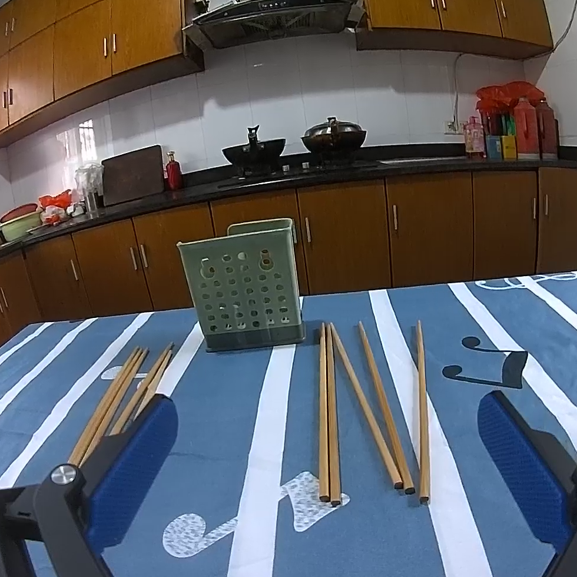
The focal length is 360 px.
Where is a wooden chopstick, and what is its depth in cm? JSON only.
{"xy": [375, 374], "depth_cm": 35.6}
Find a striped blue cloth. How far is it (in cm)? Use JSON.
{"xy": [247, 576], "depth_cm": 16.6}
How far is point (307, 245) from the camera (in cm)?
154.6
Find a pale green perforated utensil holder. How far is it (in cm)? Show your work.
Pixel: (241, 275)
Opposite edges: (190, 292), (296, 279)
Apparent size = √((296 - 190)² + (292 - 279)²) = 107 px
Real size ≈ 12.7 cm
Depth = focal length · real size / apparent size = 360 · 12.7 / 107 = 42.7 cm
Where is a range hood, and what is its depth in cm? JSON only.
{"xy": [277, 4], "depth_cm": 123.9}
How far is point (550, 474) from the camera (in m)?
0.066
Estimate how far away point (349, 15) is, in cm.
143.4
